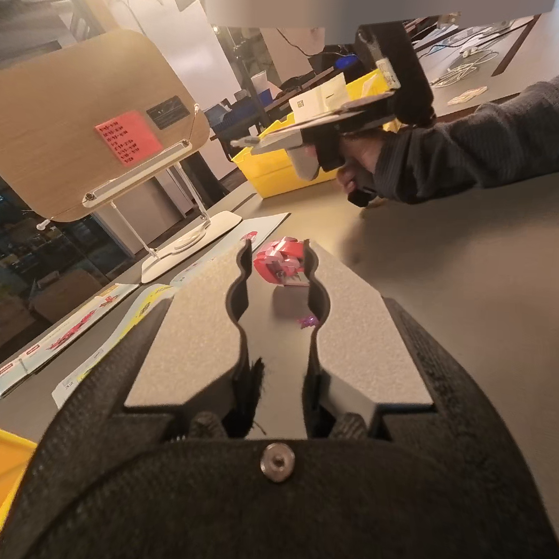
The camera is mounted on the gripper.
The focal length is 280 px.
Input: Is pixel x=165, y=158 nearer to the point the photo was taken from than the grey table at pixel x=454, y=299?
A. No
B. Yes
Output: A
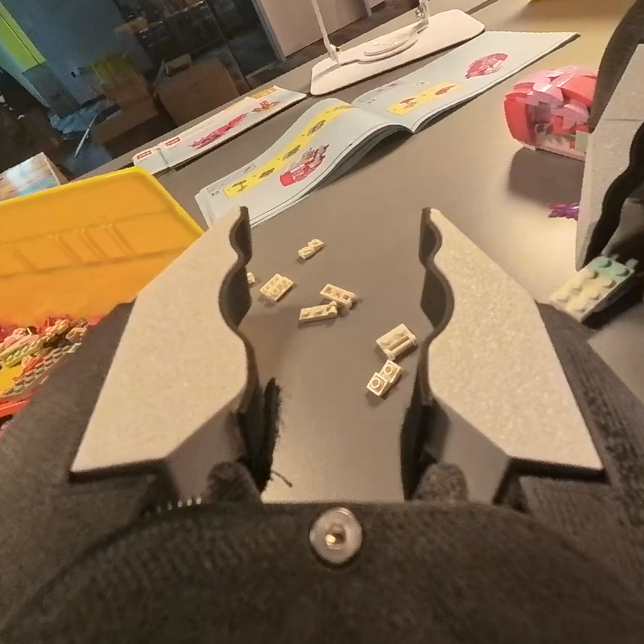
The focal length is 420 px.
Input: Is pixel x=388, y=234 nearer to the point the photo was taken from than pixel x=396, y=97?
A. No
B. Yes
Output: B
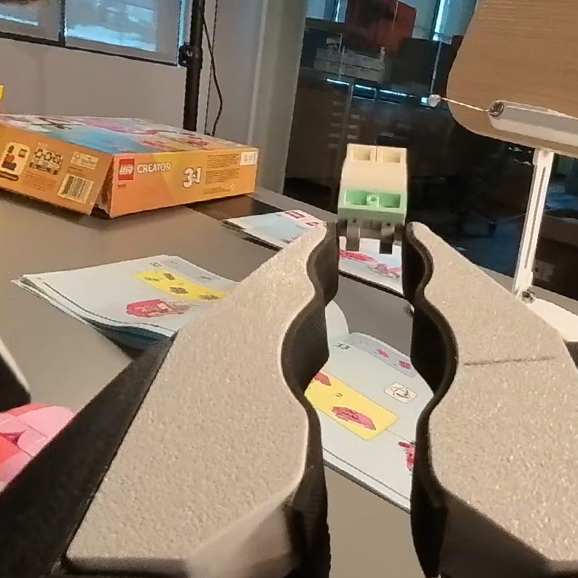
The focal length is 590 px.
Input: Is the orange box at pixel x=127, y=164 nearer to the point the photo was taken from than the pink model at pixel x=17, y=429?
A. No
B. Yes
Output: A
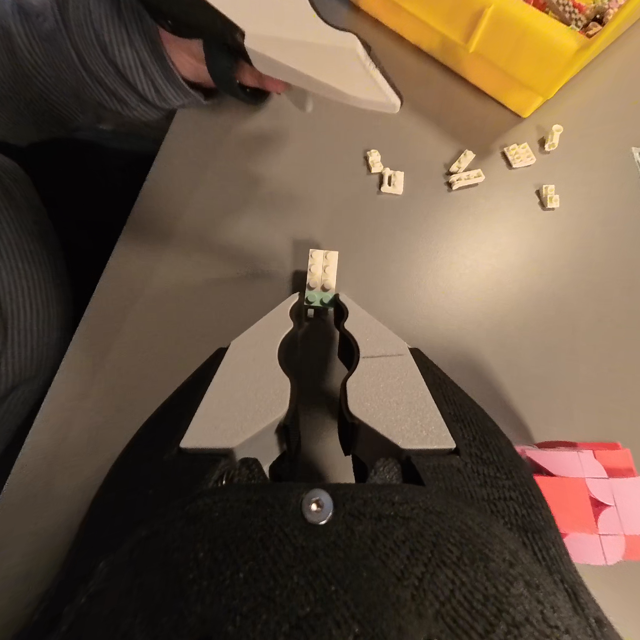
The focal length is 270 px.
Input: Is the green brick at pixel x=319, y=299 nearer to the point the photo was taken from than pixel x=241, y=130?
A. No
B. Yes
Output: B
